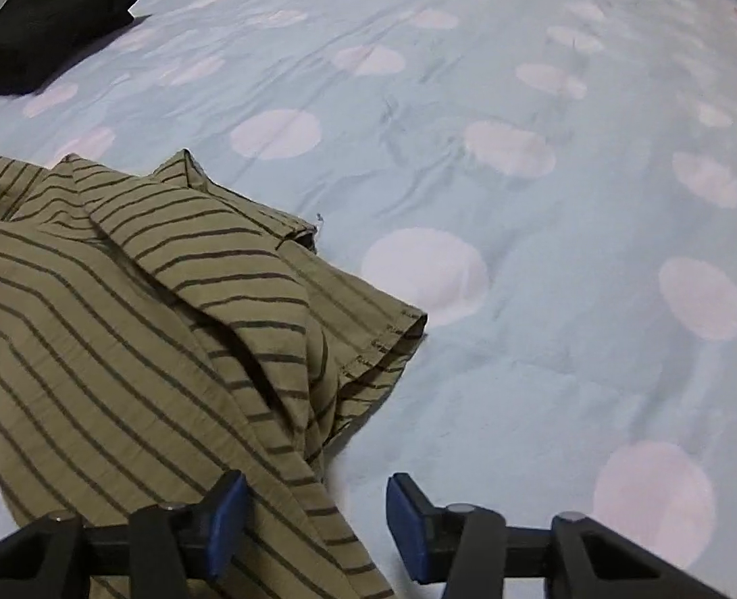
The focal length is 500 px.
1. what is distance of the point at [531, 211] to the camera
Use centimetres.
~32.9 centimetres
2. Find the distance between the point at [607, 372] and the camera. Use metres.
~0.253 metres
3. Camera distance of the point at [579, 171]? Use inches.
~14.1 inches
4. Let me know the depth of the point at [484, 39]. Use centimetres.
~50.7 centimetres
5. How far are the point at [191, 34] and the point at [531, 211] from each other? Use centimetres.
~47.0 centimetres
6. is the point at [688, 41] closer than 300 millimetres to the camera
no
